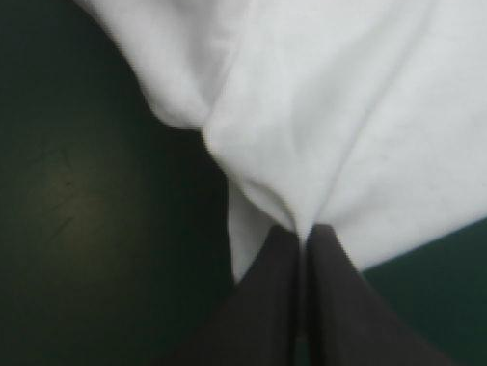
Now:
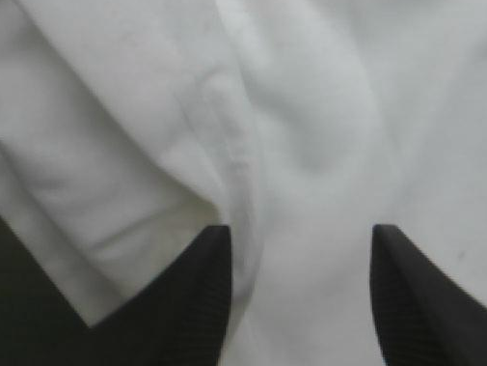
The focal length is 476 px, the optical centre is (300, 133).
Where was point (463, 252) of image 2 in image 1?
out of view
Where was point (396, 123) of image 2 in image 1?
out of view
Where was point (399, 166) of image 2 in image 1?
out of view
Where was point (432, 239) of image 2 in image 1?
out of view
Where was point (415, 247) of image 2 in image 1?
on the gripper
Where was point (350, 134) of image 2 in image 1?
out of view
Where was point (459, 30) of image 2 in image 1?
out of view
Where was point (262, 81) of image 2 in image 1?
out of view
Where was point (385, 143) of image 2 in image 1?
out of view
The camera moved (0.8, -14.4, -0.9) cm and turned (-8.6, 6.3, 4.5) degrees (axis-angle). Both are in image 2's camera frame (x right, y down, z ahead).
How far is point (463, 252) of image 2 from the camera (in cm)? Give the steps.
Same point in image 1: out of view, so can't triangulate
Depth by eye ≈ 19.3 cm
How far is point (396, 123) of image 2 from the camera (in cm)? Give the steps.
Same point in image 1: out of view, so can't triangulate
Depth by eye ≈ 17.1 cm
